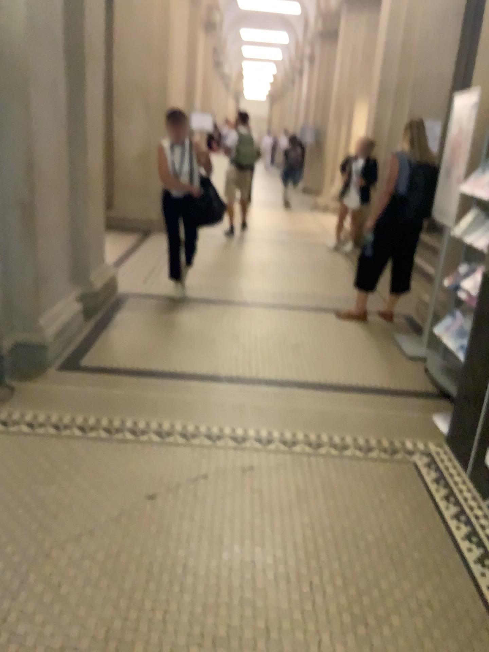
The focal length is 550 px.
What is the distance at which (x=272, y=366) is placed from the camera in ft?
12.0

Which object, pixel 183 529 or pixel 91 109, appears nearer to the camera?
pixel 183 529

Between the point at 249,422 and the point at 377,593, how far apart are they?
122cm

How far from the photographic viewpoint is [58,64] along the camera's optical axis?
3.15 metres

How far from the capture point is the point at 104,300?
14.6 feet

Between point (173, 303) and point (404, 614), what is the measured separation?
11.1 ft

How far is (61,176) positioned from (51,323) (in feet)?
3.00

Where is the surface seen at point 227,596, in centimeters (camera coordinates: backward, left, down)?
(-180, 5, 90)

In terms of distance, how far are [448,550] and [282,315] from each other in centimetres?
270

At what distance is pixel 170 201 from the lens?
488cm

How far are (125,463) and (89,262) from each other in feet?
7.32

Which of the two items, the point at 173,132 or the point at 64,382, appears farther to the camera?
the point at 173,132

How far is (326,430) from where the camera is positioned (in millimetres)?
2914

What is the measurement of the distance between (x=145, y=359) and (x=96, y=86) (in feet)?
7.00

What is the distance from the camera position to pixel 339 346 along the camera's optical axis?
13.4 ft

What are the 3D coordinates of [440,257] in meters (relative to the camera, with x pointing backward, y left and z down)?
(-4.57, -1.63, -0.51)

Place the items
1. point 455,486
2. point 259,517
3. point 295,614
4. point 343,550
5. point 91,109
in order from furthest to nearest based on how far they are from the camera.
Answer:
point 91,109 → point 455,486 → point 259,517 → point 343,550 → point 295,614

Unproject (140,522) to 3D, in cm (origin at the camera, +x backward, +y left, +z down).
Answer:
(-212, 40, 78)

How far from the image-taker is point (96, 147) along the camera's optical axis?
14.0 feet

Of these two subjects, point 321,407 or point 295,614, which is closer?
point 295,614

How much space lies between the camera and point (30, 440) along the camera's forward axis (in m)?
2.61

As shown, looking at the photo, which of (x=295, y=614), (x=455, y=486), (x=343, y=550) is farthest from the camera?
(x=455, y=486)

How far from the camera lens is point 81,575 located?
184 centimetres
